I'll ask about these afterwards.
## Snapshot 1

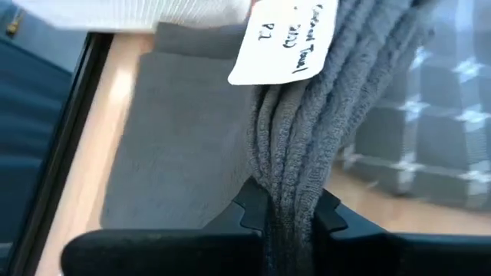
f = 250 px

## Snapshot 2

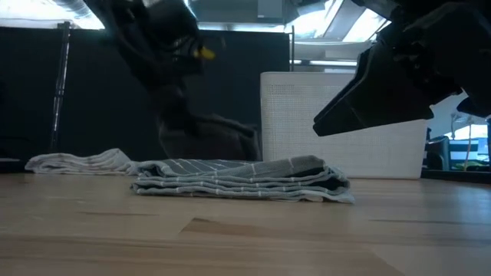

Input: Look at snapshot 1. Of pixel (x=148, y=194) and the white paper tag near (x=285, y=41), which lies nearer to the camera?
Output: white paper tag near (x=285, y=41)
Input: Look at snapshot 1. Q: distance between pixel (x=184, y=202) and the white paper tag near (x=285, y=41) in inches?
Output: 5.1
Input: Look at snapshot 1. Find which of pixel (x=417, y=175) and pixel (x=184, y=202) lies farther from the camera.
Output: pixel (x=184, y=202)
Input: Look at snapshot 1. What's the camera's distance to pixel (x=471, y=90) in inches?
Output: 5.7
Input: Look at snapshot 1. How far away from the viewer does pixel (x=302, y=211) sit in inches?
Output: 2.9
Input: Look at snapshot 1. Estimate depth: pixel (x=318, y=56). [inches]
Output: 3.3
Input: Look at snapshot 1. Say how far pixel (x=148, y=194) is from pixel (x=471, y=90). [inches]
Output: 8.6
